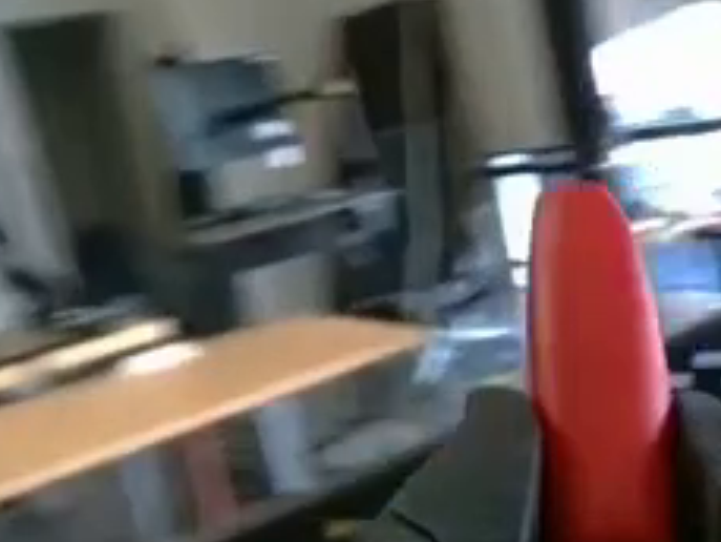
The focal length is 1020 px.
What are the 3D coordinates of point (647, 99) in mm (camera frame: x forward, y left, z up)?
(4124, -1196, 717)

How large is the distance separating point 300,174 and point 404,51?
23.18 inches

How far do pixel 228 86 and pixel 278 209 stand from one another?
1.536ft

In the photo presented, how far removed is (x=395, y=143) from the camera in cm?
352.9

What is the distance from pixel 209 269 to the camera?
3.541 metres

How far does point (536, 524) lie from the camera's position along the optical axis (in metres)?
0.073

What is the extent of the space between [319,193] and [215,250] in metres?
0.430

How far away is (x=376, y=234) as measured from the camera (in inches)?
143.65

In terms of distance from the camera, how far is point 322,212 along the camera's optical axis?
3.613m

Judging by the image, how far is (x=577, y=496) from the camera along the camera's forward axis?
0.078 m

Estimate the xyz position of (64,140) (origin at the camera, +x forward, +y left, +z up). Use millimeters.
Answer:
(3802, 1029, 465)

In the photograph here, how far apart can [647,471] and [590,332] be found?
17 millimetres

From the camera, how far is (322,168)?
12.367 ft

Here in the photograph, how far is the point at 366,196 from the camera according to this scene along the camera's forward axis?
11.939 feet

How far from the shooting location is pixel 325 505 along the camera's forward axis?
0.300 meters

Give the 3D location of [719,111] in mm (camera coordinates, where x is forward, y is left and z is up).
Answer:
(3826, -1403, 624)
